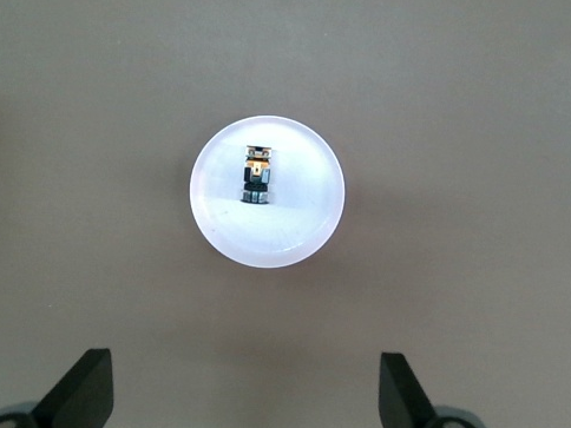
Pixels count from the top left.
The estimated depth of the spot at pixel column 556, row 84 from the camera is 532 millimetres.
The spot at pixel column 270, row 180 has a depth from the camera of 557 millimetres.
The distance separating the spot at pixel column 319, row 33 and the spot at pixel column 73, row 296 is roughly 455 millimetres.
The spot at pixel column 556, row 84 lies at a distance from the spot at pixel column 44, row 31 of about 605 millimetres.
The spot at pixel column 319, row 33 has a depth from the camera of 520 millimetres.
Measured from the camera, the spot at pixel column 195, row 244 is 581 millimetres away.
